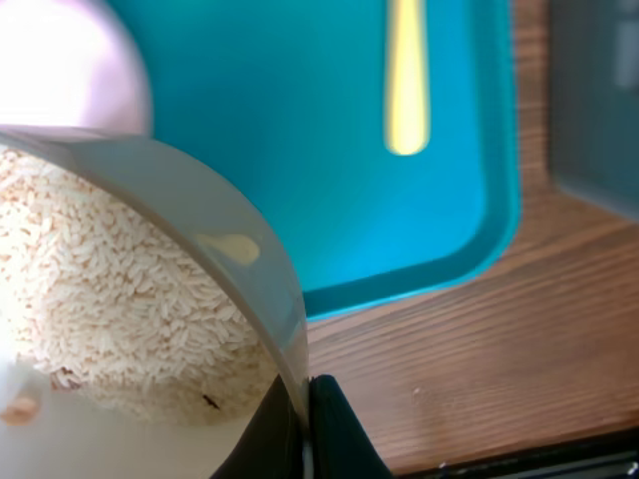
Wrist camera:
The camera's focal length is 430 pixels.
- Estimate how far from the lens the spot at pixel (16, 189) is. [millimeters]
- 105 millimeters
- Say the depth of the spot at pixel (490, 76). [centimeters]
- 23.6 centimeters
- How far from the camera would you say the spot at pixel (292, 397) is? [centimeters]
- 7.6 centimeters
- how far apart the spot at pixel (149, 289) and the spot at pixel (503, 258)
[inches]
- 9.8 inches
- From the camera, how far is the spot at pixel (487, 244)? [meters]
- 0.281 meters
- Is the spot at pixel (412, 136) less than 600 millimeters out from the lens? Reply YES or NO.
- YES
